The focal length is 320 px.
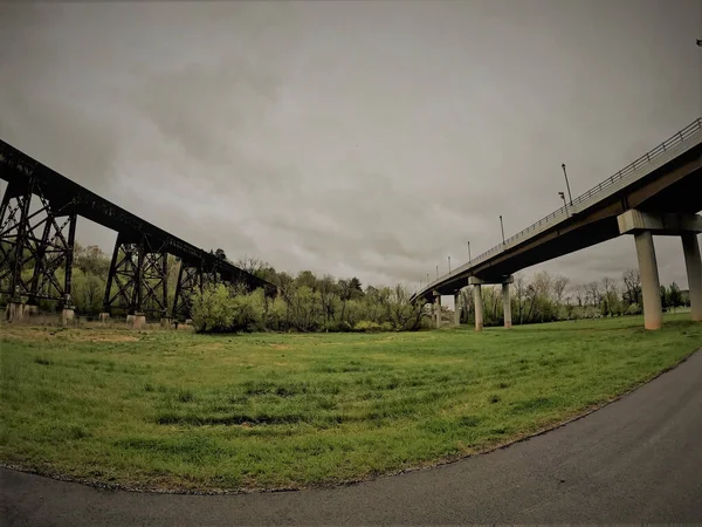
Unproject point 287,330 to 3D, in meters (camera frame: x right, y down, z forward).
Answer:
(-10.73, 11.32, 54.25)

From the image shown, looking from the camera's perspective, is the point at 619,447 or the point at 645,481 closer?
the point at 645,481

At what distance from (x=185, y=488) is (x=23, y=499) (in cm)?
225

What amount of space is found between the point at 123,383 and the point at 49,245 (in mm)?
16818

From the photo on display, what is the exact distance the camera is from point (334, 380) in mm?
12703

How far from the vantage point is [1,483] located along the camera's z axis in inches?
203

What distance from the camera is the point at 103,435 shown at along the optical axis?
23.0 feet

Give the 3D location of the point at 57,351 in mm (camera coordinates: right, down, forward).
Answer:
(-12552, 3783, 13812)

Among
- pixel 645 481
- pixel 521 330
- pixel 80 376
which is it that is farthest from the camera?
pixel 521 330

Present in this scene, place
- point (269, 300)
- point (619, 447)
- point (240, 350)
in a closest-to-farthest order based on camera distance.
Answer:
1. point (619, 447)
2. point (240, 350)
3. point (269, 300)

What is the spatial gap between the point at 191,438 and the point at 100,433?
80.4 inches

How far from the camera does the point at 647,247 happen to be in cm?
2431

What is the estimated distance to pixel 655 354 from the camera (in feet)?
44.8

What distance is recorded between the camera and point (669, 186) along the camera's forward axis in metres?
21.7

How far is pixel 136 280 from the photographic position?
108 feet

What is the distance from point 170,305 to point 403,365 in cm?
4647

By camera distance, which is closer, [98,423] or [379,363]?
[98,423]

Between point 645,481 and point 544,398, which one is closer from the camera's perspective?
point 645,481

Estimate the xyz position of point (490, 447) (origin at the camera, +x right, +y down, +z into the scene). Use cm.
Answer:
(272, 358, 627)

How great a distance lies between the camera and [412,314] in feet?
195

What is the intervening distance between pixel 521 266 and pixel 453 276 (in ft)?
55.0

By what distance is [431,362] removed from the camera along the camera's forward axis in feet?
57.4

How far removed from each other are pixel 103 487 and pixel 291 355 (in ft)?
50.3
